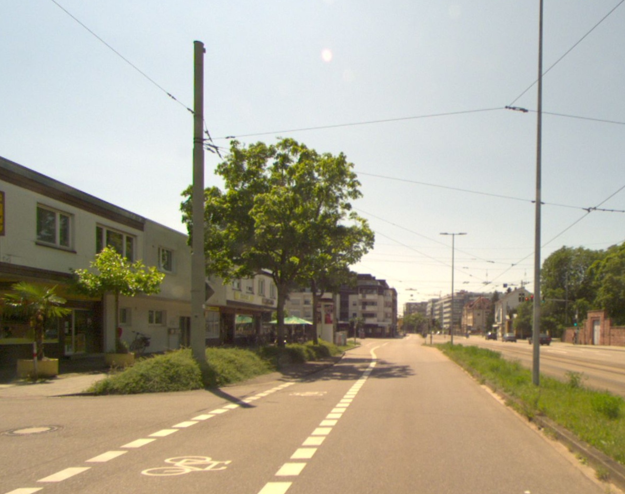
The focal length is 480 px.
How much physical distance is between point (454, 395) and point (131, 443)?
7175mm

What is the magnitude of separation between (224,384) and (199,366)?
0.94 meters

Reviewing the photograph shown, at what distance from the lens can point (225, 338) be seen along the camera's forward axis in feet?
129

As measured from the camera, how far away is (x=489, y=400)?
9.97 meters

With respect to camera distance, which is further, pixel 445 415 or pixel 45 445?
pixel 445 415

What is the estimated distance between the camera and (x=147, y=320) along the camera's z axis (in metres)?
29.2

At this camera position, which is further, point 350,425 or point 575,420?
point 350,425

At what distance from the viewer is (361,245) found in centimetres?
2388

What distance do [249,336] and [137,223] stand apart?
762 inches

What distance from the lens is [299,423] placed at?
8.75m

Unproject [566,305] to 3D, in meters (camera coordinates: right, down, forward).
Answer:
(37.90, 8.07, 65.19)

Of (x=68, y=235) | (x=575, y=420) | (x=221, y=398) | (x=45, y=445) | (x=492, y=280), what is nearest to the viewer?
(x=575, y=420)

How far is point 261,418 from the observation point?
9.50 meters

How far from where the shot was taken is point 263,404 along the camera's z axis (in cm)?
1138

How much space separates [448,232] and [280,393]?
103 ft

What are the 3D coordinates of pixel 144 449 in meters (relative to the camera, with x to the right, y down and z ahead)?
(-2.36, 2.94, 7.16)

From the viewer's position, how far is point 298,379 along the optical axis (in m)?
17.1

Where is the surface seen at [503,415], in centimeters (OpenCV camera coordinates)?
(359, 311, 815)

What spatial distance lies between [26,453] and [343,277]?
21169 millimetres

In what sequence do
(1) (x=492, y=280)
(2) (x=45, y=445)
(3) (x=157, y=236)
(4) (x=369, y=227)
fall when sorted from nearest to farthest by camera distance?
1. (2) (x=45, y=445)
2. (4) (x=369, y=227)
3. (3) (x=157, y=236)
4. (1) (x=492, y=280)

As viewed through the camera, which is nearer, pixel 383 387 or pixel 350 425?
pixel 350 425

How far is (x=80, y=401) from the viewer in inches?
489

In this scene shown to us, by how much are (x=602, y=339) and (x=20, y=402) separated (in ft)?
164
